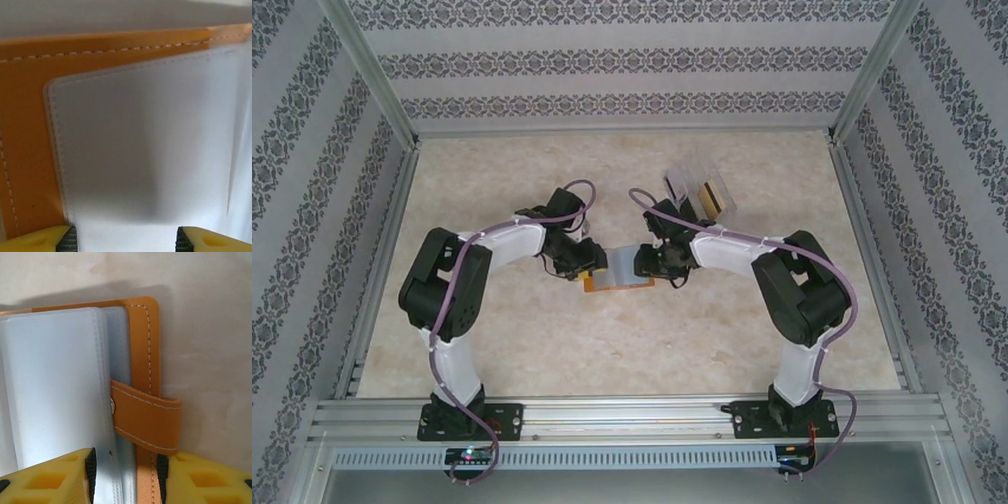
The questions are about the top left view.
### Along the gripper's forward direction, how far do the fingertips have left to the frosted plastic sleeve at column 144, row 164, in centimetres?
Something like 0.6 cm.

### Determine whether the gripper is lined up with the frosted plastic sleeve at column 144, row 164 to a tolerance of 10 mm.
no

